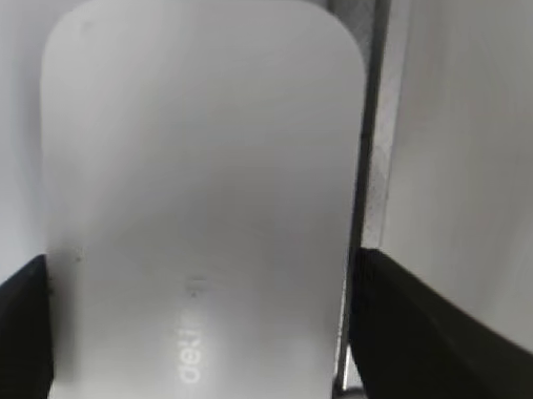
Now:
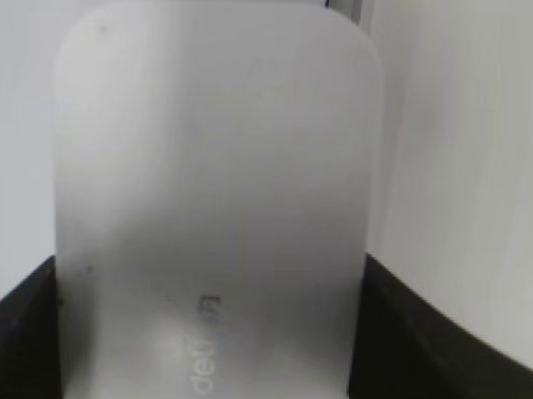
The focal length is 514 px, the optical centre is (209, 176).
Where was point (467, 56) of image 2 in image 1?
out of view
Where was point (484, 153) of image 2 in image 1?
out of view
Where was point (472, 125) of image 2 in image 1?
out of view
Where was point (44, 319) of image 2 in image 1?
on the gripper
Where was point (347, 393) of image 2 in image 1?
on the gripper
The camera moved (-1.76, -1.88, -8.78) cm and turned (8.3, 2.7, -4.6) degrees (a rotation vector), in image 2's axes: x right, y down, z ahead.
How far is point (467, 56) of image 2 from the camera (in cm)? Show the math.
Same point in image 1: out of view, so can't triangulate
Depth ≈ 20.4 cm
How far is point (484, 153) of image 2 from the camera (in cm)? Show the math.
Same point in image 1: out of view, so can't triangulate
Depth ≈ 21.0 cm
